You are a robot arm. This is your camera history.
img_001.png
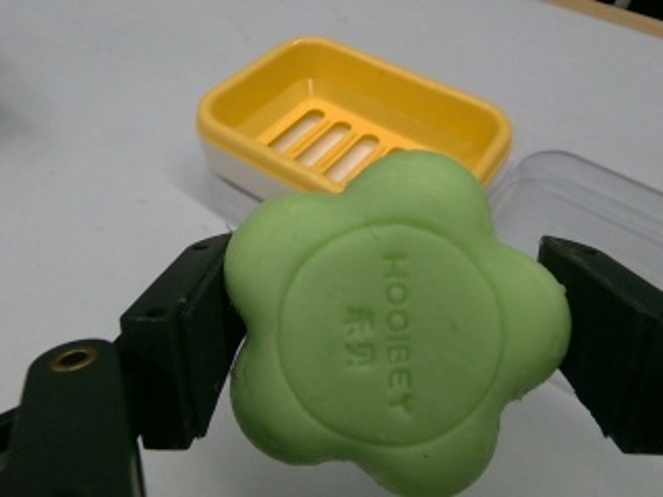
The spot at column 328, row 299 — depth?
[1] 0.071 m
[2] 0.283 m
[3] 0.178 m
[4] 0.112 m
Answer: 1
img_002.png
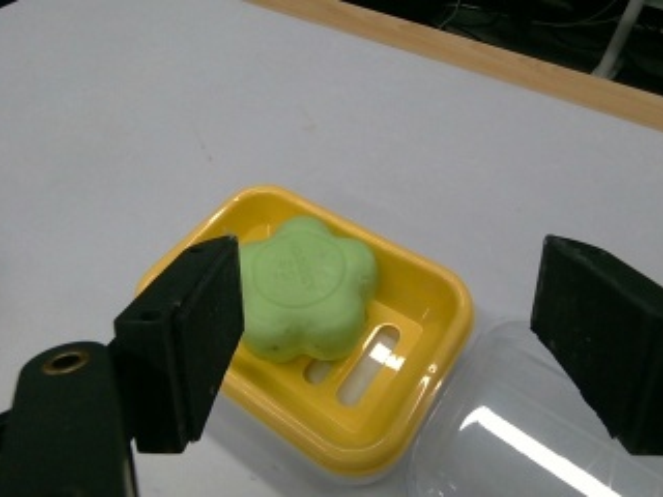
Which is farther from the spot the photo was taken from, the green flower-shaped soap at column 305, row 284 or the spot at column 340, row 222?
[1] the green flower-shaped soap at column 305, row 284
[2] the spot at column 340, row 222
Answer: 2
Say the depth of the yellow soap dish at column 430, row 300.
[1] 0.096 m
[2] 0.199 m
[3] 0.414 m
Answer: 2
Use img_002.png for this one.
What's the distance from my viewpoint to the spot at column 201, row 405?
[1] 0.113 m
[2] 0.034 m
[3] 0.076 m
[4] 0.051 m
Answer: 3
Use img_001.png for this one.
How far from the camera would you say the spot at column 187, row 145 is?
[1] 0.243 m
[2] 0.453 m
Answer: 1
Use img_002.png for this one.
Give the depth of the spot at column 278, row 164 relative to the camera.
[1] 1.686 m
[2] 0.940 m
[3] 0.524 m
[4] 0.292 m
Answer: 4
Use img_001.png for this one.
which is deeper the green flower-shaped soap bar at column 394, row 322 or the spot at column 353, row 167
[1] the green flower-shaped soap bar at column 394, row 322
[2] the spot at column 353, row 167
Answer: 2
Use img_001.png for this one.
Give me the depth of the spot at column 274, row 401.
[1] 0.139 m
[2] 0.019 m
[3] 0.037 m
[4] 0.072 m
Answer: 4
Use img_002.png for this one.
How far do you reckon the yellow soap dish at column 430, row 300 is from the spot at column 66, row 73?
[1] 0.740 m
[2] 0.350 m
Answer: 2
